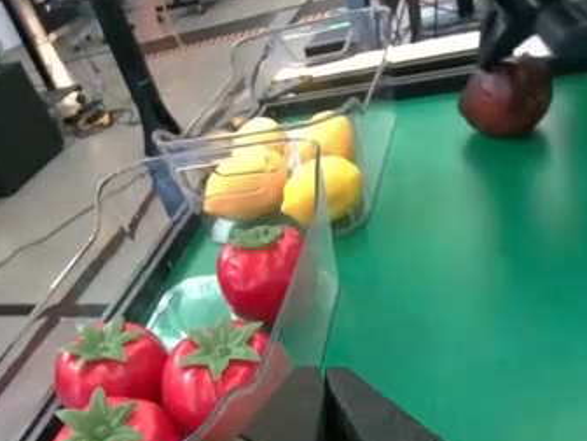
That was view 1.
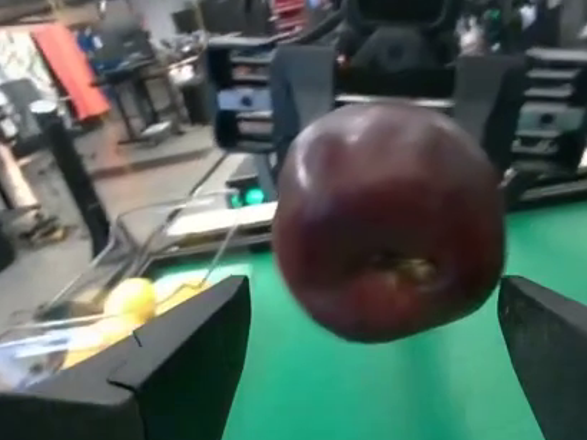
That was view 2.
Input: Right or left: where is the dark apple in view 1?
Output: right
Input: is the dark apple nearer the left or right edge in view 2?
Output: right
